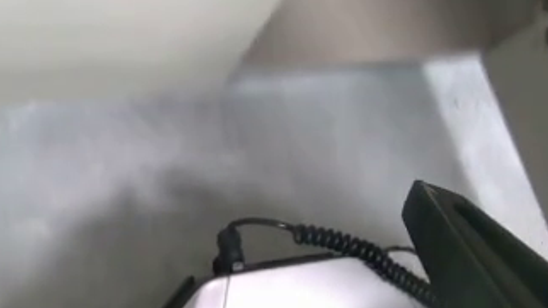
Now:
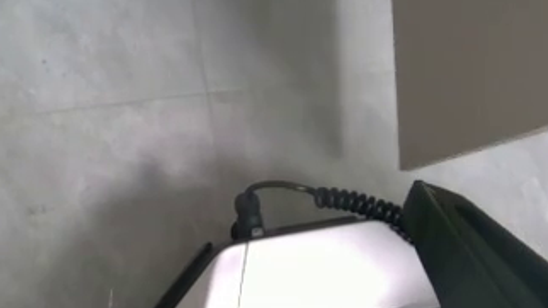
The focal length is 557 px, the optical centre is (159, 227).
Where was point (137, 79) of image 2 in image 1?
hidden
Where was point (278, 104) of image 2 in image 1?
hidden
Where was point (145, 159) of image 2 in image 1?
out of view
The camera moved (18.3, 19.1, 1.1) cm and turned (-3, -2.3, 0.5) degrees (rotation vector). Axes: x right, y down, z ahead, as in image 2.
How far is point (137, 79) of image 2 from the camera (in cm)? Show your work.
Match in image 1: hidden, so can't triangulate
Estimated depth ≈ 79.9 cm
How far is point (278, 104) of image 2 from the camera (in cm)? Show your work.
Match in image 1: hidden, so can't triangulate
Estimated depth ≈ 82.1 cm
